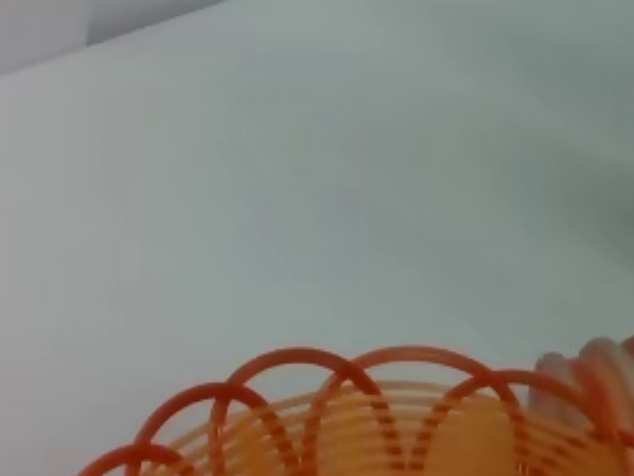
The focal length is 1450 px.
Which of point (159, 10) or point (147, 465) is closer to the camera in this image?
point (147, 465)

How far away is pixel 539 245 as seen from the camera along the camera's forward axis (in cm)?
51.8

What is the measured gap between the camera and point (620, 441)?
35.1 cm

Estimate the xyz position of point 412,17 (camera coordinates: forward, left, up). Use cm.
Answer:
(69.3, -4.5, 10.5)

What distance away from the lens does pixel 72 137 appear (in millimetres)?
535

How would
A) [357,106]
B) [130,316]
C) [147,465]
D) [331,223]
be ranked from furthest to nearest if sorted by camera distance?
[357,106]
[331,223]
[130,316]
[147,465]

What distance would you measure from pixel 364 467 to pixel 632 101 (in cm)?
33.8

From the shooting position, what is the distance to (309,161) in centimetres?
54.6

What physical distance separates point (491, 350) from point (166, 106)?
182 millimetres

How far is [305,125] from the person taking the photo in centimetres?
57.3

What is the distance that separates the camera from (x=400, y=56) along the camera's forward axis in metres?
0.648

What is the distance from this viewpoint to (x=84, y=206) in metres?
0.494

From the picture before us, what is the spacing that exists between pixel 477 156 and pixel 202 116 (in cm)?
10.8

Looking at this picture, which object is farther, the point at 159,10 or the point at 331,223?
the point at 159,10

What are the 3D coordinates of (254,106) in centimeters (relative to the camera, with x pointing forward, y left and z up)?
(58.0, 2.4, 5.2)

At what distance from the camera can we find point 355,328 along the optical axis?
453 mm

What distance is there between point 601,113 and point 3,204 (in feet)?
0.891

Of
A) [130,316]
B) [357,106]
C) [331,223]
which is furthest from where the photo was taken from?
[357,106]

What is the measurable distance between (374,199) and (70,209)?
10.8cm

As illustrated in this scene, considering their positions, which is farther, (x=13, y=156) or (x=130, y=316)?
(x=13, y=156)

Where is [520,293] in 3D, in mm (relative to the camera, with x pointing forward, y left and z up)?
(486, -68, -19)

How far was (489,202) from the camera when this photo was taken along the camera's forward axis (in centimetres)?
54.0

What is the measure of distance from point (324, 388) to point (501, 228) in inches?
7.29
